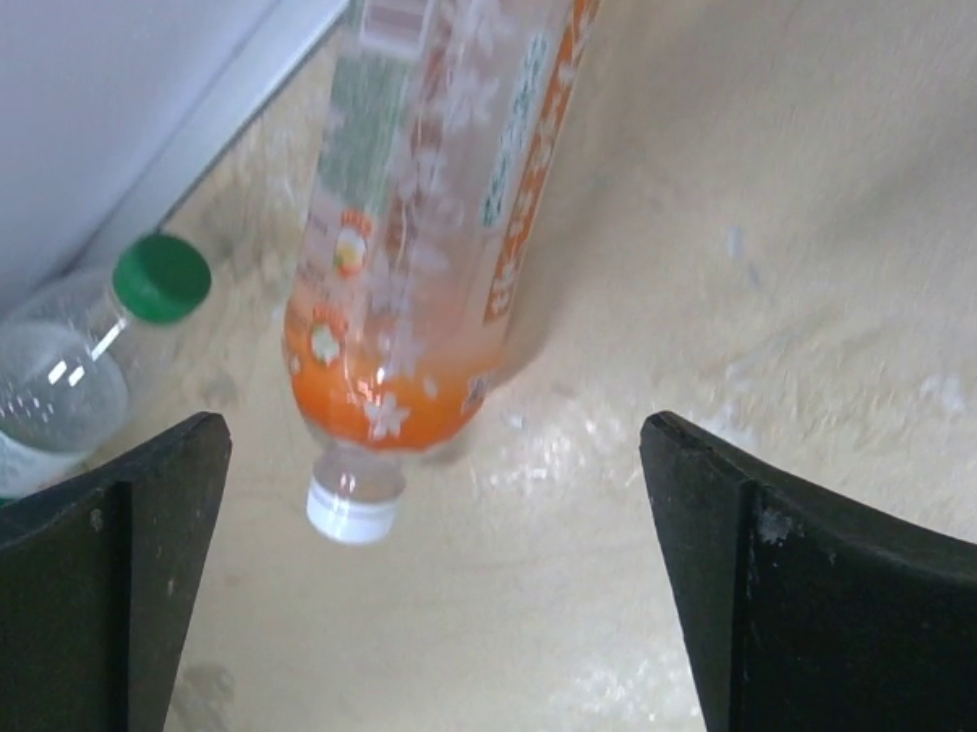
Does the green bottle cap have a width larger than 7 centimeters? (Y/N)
N
